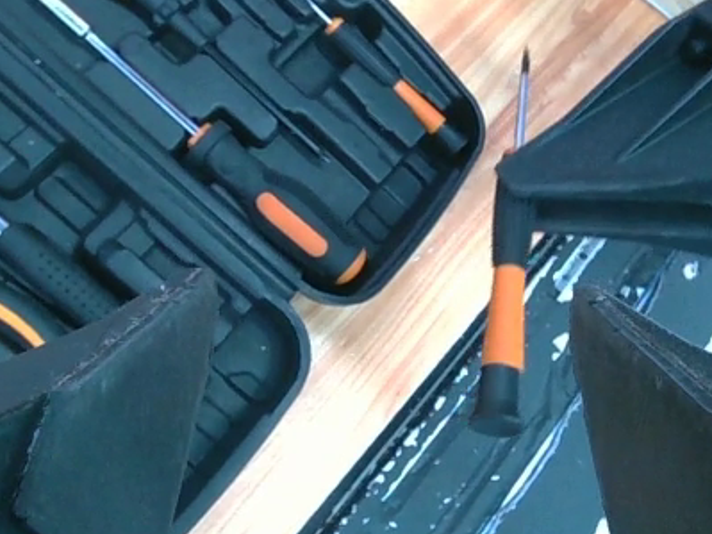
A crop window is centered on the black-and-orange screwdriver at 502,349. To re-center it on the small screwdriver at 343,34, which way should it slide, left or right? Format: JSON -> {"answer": "left"}
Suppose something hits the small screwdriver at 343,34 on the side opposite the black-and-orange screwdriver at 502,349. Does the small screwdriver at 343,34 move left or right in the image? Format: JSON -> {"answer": "right"}
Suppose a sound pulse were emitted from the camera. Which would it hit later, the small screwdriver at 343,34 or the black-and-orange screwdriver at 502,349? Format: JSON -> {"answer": "the small screwdriver"}
